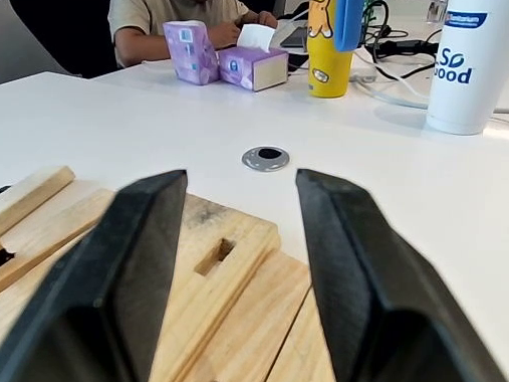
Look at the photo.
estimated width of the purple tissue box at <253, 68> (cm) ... 8.3
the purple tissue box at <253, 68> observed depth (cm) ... 57.2
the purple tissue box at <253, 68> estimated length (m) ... 0.141
